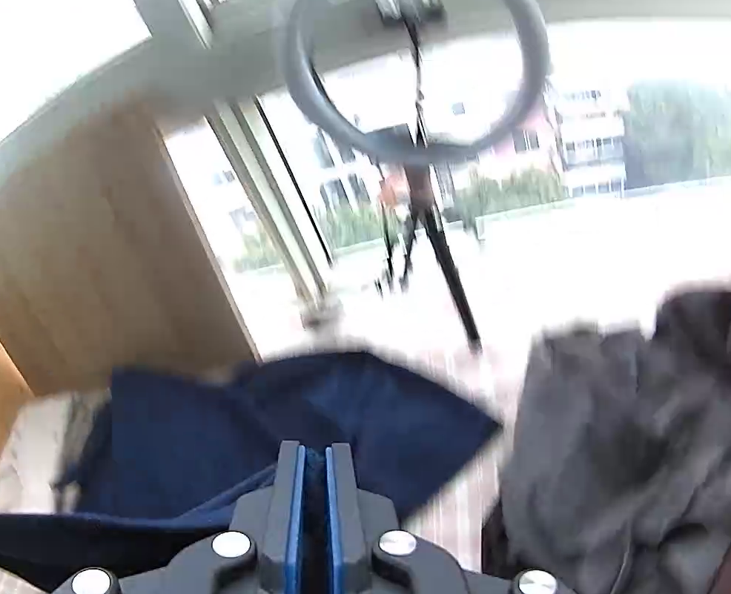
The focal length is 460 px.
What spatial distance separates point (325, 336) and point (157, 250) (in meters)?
0.26

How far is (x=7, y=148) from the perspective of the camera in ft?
1.68

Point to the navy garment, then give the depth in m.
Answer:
(240, 428), 0.520 m

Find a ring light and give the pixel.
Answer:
(418, 50)

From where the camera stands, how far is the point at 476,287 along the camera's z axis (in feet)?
2.02

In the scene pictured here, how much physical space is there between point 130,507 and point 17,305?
0.43 metres

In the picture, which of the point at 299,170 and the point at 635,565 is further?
the point at 299,170

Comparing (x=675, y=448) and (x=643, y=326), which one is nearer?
(x=675, y=448)

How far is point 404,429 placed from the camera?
46.9cm

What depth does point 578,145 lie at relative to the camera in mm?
603

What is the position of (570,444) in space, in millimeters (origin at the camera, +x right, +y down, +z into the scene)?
(166, 113, 326)

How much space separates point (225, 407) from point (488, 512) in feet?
1.12

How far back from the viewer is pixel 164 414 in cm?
56.1

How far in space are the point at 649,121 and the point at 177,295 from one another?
2.426 feet

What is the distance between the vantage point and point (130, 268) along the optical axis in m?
0.57

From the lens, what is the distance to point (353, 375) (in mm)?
542

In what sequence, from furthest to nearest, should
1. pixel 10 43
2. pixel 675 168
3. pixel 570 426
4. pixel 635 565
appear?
pixel 675 168 > pixel 10 43 > pixel 570 426 > pixel 635 565

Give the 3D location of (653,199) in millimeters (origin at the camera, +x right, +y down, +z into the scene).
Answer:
(485, -169, 646)

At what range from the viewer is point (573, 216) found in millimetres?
671
